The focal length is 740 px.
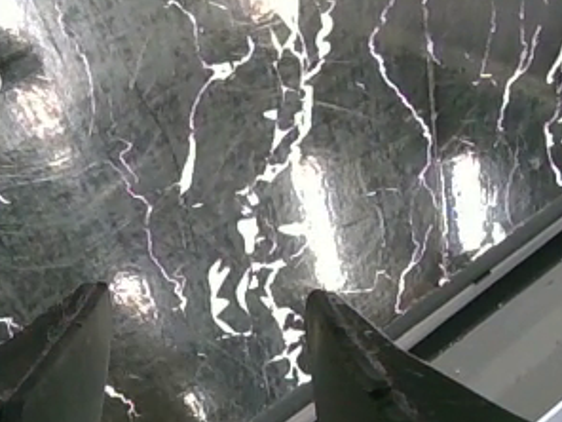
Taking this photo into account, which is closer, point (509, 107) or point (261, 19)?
point (261, 19)

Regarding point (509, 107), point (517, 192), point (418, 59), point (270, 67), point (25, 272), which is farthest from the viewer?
point (517, 192)

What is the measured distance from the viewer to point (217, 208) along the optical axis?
9.42 inches

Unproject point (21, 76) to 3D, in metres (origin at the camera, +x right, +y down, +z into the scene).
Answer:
(-0.066, -0.034, 0.182)

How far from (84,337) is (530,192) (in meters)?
0.272

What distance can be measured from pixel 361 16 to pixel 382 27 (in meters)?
0.011

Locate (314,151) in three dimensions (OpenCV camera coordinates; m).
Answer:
(0.011, -0.020, 0.254)

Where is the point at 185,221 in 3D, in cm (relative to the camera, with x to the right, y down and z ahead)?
(-3.1, 0.3, 23.4)

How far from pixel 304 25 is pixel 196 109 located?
4.3cm

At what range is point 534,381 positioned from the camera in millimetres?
431

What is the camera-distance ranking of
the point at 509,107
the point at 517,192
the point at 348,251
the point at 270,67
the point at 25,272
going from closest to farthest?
1. the point at 25,272
2. the point at 270,67
3. the point at 348,251
4. the point at 509,107
5. the point at 517,192

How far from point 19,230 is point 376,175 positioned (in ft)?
0.443

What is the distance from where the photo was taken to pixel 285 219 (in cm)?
26.1

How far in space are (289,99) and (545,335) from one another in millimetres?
249

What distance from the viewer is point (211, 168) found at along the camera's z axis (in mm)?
231

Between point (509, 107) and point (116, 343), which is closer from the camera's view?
point (116, 343)

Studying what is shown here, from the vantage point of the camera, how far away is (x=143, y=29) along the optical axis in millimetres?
196

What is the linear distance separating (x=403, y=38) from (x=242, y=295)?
105mm

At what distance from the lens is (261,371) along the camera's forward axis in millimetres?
290

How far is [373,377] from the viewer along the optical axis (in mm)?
101

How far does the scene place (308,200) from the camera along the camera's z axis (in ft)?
0.865

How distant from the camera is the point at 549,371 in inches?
17.21
